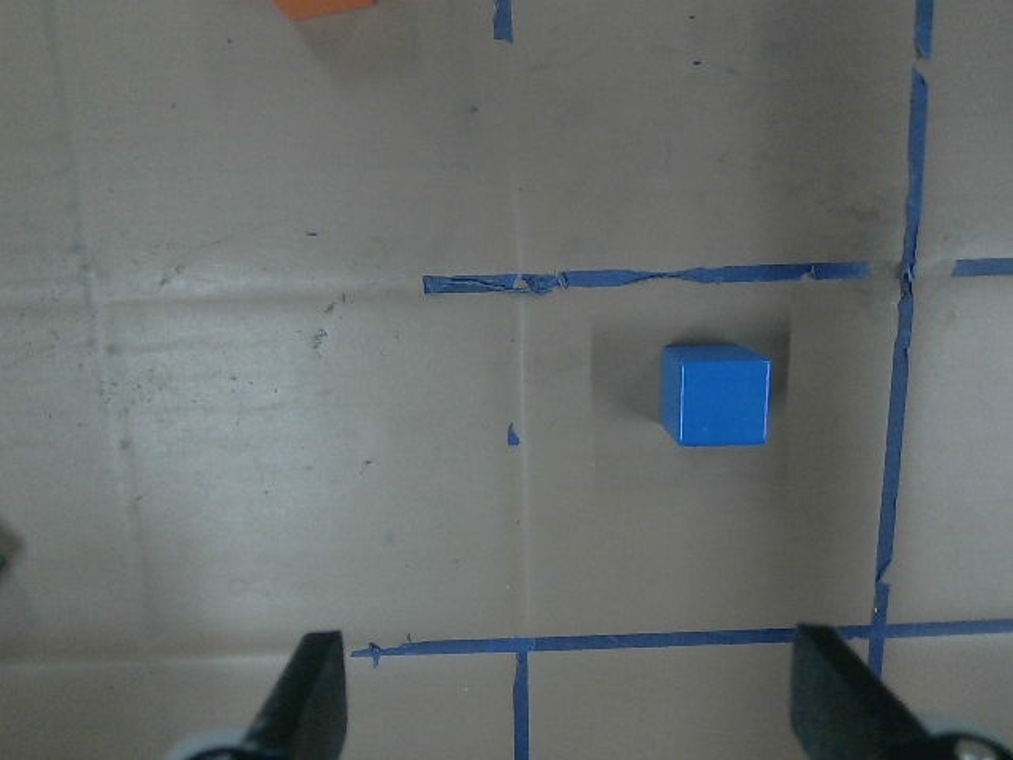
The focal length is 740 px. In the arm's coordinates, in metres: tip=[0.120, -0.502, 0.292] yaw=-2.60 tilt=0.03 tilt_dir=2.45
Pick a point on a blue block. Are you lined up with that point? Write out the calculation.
Blue block: at (716, 387)
Going straight down, the gripper lands at: (525, 407)
Error right in the picture ≈ 0.103 m
Error up in the picture ≈ 0.018 m
Picture right, in the arm's axes = (cos(yaw), sin(yaw)) = (cos(-2.60), sin(-2.60)) = (-0.857, -0.516)
Picture up, in the arm's axes = (-sin(yaw), cos(yaw)) = (0.516, -0.857)
Move = error right × picture right + error up × picture up = 0.103 × (-0.857, -0.516) + 0.018 × (0.516, -0.857) = (-0.079, -0.069) m
Goal = tip + move = (0.120, -0.502) + (-0.079, -0.069) = (0.041, -0.571) m
Distance to move = √((-0.079)² + (-0.069)²) = 0.105 m
Lined up (within 0.02 m)? 0.105 ≥ 0.02, so no
